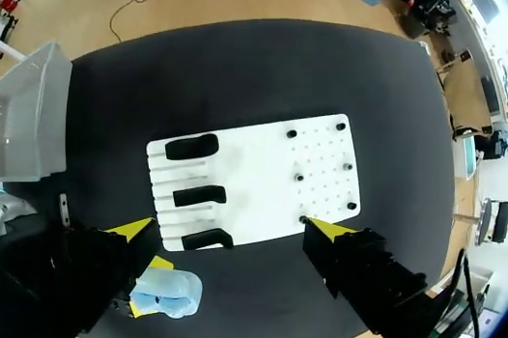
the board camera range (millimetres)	268
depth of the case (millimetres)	88
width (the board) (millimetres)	158
